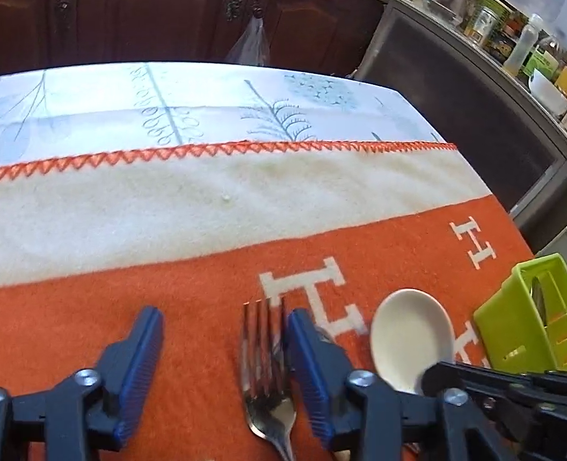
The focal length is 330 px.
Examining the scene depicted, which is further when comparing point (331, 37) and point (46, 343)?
point (331, 37)

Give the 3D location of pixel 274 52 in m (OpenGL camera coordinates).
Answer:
(-0.008, 0.451, -0.765)

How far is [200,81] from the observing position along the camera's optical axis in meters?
0.254

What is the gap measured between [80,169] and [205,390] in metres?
0.130

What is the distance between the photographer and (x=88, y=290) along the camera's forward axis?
119 mm

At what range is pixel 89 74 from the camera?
21.6cm

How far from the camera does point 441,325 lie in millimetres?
164

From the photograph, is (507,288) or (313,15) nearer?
(507,288)

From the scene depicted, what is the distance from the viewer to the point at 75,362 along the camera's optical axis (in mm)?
100

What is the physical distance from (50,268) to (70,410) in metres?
0.082

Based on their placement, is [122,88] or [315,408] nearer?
[315,408]

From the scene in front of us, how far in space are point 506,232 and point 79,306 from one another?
0.361m

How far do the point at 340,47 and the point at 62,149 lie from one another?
0.882 m

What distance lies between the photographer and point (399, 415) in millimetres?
68

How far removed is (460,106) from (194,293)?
0.742 m

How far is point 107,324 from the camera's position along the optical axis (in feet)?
0.374

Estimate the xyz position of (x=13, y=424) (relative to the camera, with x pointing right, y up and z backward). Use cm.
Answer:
(-6.5, -5.1, -5.2)

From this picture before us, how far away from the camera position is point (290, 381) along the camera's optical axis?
0.414 feet

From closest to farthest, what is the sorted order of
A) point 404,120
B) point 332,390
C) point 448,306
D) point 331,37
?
point 332,390 < point 448,306 < point 404,120 < point 331,37

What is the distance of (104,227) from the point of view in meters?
0.139

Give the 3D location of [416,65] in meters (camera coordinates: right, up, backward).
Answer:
(0.352, 0.404, -0.718)

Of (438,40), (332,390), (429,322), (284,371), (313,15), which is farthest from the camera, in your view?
(313,15)

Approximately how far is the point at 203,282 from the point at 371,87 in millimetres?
354
